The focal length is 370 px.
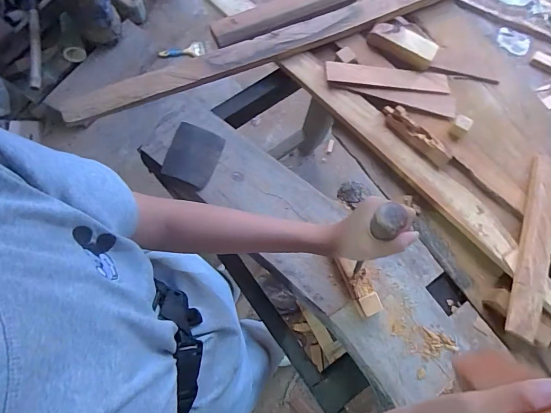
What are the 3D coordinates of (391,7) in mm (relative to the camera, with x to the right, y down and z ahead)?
(242, -415, 760)

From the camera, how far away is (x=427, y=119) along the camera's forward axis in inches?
28.64

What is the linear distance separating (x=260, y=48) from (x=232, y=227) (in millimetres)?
438

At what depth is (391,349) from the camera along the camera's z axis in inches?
22.79

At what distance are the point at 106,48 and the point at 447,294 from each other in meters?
1.35

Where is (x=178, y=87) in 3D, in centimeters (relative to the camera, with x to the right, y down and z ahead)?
(-18.0, -22.1, 67.5)

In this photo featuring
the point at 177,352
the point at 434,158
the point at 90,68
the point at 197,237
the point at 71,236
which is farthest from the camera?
the point at 90,68

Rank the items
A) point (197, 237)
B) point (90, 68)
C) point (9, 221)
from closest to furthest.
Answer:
point (9, 221) < point (197, 237) < point (90, 68)

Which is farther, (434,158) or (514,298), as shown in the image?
(434,158)

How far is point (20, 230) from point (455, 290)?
68.5cm

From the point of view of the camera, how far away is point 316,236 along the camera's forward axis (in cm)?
41.5

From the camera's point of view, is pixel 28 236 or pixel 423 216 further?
pixel 423 216

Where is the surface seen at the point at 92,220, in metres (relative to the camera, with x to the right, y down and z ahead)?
(-0.151, 0.012, 0.301)

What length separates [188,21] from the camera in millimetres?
1457

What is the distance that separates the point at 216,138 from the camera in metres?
0.63

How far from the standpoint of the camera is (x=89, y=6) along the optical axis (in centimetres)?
118.4

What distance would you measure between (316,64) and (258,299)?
0.48m

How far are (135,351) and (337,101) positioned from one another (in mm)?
582

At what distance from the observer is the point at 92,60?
135.0 centimetres

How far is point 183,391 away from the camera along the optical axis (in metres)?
0.40

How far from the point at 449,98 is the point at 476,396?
0.65 metres

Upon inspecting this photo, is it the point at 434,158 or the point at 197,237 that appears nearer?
the point at 197,237

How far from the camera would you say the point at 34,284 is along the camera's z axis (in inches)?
8.98
